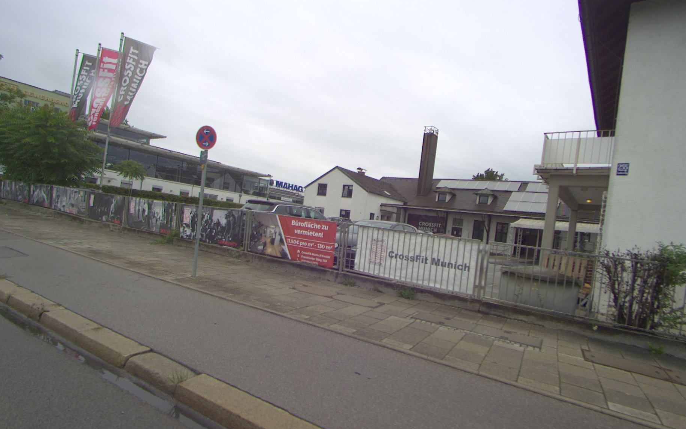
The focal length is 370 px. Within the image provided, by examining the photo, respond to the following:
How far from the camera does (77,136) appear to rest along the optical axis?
15694 millimetres

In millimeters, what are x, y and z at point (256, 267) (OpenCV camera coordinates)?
(-2051, 1211, 8732)

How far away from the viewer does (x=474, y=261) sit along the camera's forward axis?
21.5ft

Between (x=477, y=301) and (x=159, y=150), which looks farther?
(x=159, y=150)

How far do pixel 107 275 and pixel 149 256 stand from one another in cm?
240

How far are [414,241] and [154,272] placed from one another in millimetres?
4951

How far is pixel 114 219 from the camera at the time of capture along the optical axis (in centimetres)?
1261

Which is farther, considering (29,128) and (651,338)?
(29,128)

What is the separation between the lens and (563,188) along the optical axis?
10.9 metres

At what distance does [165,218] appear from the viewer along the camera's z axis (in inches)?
438

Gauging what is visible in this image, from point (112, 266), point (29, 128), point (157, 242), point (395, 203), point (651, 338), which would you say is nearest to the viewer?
point (651, 338)

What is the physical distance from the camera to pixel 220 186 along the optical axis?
2482 inches

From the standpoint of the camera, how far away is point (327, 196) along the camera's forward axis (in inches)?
1733

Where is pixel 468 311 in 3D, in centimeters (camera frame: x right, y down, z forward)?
(214, 161, 632)

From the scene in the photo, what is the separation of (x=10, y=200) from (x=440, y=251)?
874 inches

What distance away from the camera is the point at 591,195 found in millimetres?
12991

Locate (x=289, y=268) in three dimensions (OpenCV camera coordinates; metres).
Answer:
(-1.21, 1.18, 8.42)

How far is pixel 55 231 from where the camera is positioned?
11679mm

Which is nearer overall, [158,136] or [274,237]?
[274,237]

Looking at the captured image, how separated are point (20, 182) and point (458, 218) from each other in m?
39.7

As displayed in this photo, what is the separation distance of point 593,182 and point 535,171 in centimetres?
138

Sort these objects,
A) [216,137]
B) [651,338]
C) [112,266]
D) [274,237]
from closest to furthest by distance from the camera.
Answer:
[651,338], [216,137], [112,266], [274,237]

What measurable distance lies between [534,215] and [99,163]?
124 feet
